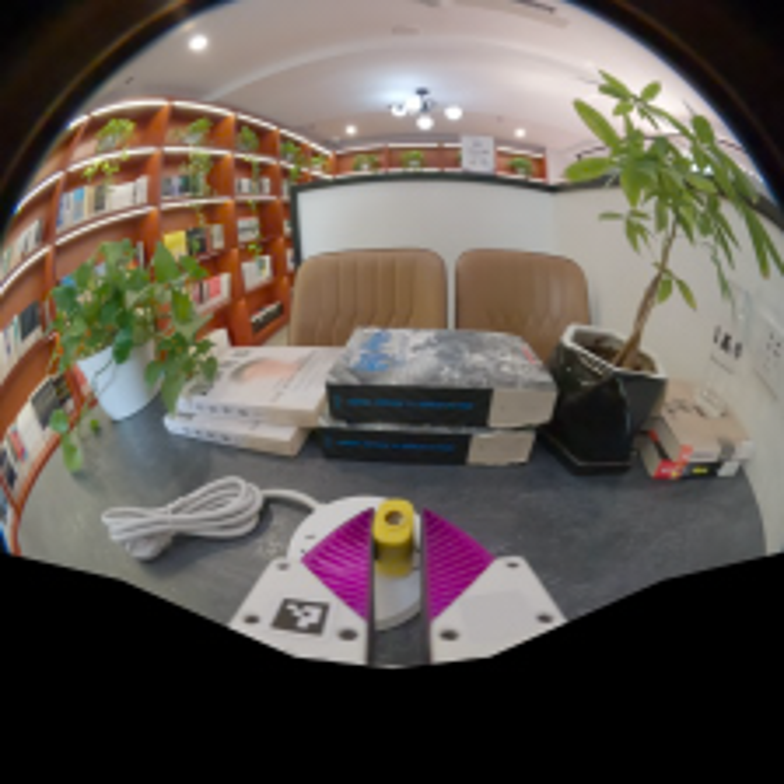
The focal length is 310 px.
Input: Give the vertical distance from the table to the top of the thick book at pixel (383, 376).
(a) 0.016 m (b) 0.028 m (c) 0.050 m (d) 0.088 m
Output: d
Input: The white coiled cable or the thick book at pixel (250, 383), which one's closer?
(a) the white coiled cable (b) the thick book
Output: a
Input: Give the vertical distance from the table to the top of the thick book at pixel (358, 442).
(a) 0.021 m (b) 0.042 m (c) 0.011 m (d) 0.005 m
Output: b
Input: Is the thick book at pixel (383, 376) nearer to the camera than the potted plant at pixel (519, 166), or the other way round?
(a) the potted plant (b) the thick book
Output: b
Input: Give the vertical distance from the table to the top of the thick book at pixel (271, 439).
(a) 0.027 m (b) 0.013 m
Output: a
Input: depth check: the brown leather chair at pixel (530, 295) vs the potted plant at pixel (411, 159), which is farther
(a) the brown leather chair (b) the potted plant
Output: b
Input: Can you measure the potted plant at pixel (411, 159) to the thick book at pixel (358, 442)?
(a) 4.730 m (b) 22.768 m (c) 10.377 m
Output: a
